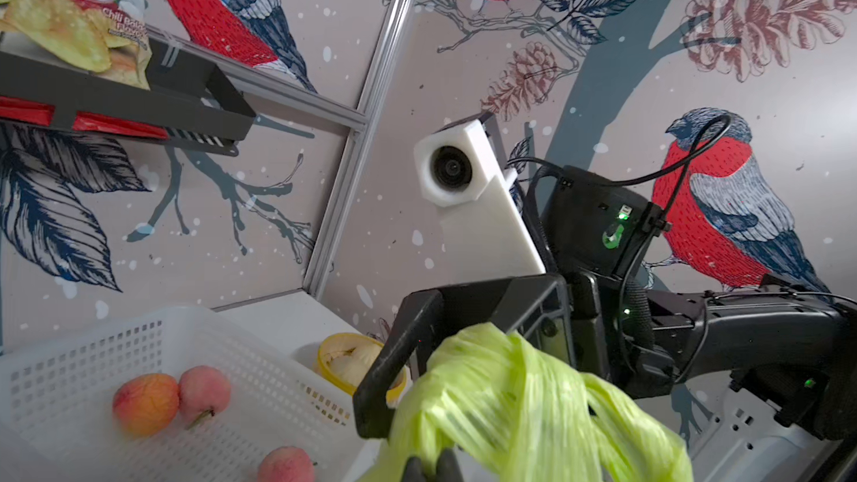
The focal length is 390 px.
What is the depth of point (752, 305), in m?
0.32
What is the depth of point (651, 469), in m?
0.10
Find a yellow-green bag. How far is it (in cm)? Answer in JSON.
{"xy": [508, 412], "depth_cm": 10.5}
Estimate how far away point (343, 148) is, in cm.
95.1
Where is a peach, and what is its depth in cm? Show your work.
Position in the image: (146, 400)
Edge pixels: (135, 378), (161, 429)
Span in the image = sqrt((161 - 135)^2 + (429 - 378)^2) = 57 px
Real span ≈ 6.4 cm
Distance from the camera = focal length * real span / span in the image = 390 * 6.4 / 57 = 43.8 cm
